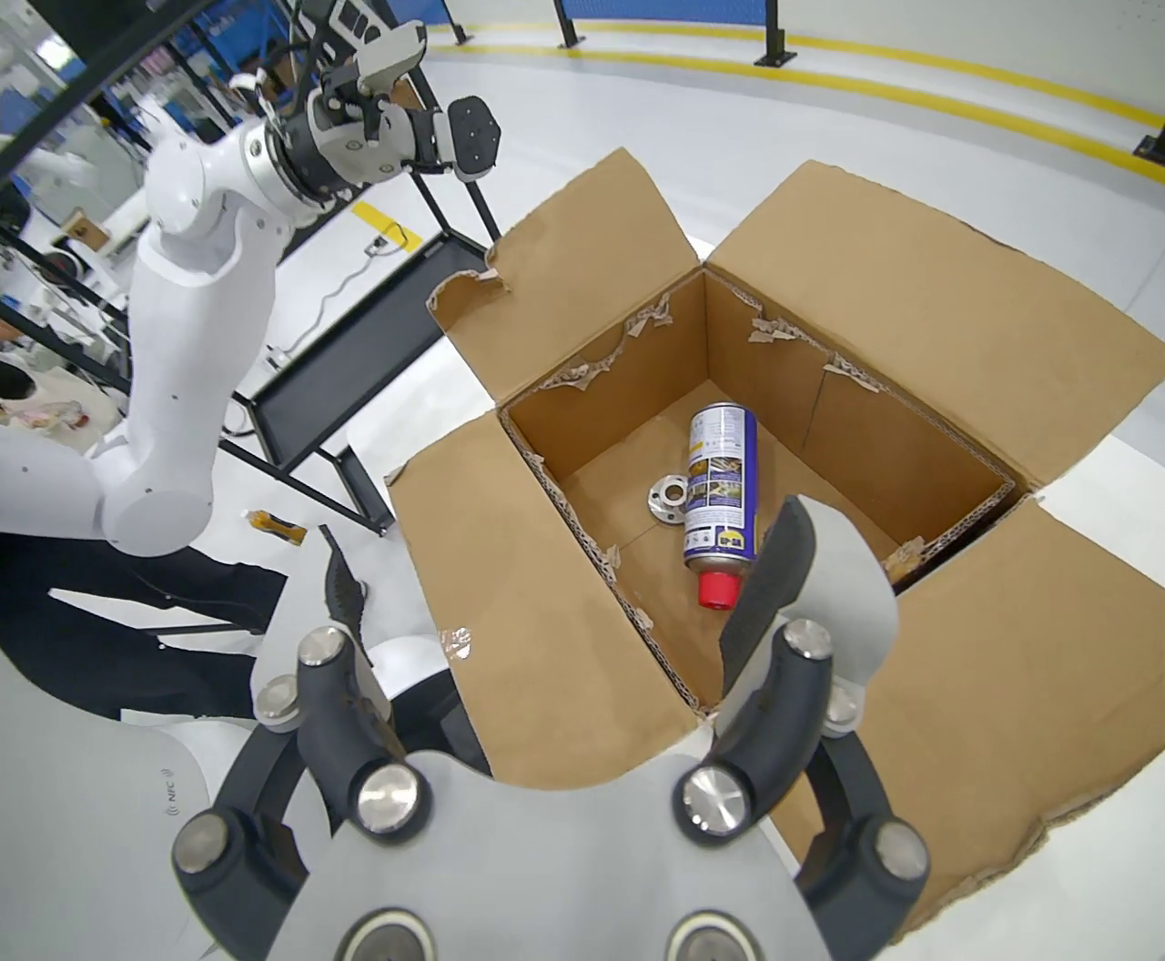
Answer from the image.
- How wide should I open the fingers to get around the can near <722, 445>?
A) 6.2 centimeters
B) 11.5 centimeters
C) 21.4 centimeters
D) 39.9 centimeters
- A
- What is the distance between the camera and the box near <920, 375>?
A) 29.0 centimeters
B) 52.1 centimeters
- A
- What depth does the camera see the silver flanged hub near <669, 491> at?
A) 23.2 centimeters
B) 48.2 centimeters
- B
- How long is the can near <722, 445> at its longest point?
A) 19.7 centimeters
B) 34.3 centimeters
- A
